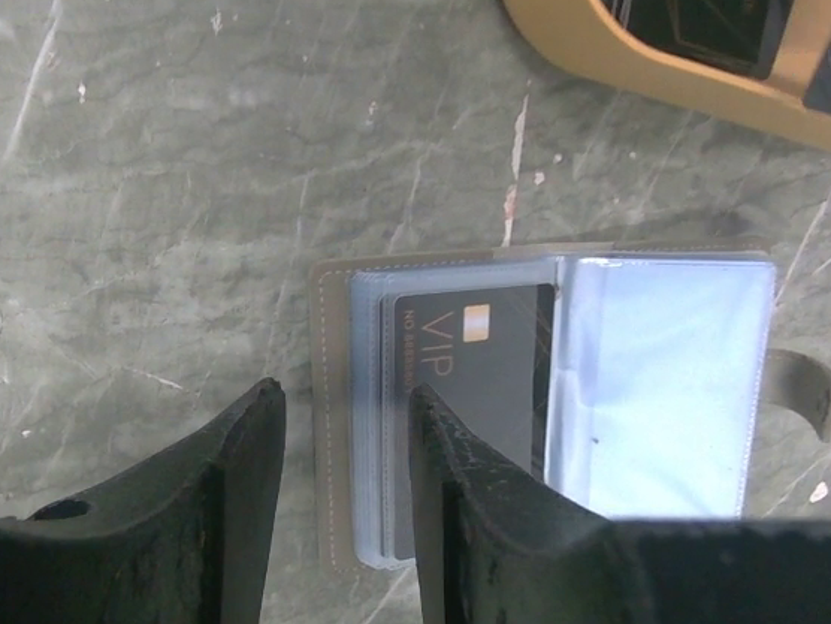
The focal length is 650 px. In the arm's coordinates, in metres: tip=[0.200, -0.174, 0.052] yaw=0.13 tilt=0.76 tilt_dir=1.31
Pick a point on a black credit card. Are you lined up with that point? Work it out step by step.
Black credit card: pixel (473, 334)
Going straight down, the gripper lands at: (298, 345)
Error right in the image ≈ 0.050 m
Error up in the image ≈ 0.005 m
Image right, in the arm's axes = (cos(yaw), sin(yaw)) = (cos(0.13), sin(0.13)) = (0.992, 0.130)
Image up, in the arm's axes = (-sin(yaw), cos(yaw)) = (-0.130, 0.992)
Move = error right × image right + error up × image up = 0.050 × (0.992, 0.130) + 0.005 × (-0.130, 0.992) = (0.049, 0.011) m
Goal = tip + move = (0.200, -0.174) + (0.049, 0.011) = (0.249, -0.163) m
Distance to move = √(0.049² + 0.011²) = 0.050 m
Lined up (within 0.02 m)? 0.050 ≥ 0.02, so no
